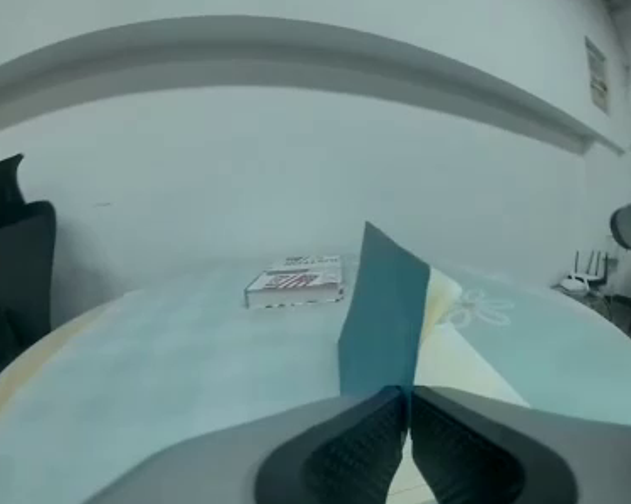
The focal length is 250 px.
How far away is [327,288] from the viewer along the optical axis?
453 millimetres

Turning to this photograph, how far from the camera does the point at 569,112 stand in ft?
2.80

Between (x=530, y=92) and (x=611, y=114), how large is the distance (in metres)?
1.20

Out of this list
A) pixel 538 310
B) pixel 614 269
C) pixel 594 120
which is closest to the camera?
pixel 538 310

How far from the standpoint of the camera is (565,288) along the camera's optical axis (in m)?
1.14

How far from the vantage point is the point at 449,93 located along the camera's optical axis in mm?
902

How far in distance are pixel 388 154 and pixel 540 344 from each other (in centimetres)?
84.2

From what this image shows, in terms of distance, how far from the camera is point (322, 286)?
17.85 inches

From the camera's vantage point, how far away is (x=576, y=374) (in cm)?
16.1

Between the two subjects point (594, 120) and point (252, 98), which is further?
point (594, 120)

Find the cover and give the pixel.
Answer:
(381, 317)

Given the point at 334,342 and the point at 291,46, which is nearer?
the point at 334,342

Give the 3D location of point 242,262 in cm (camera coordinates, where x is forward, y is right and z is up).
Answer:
(85.6, -23.6, -3.4)

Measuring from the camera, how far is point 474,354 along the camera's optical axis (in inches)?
9.66

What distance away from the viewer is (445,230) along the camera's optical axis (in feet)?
3.28

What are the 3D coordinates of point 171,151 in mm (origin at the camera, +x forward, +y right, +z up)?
(799, -470, 315)

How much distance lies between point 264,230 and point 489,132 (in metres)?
1.09

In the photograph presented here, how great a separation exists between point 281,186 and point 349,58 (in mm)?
537
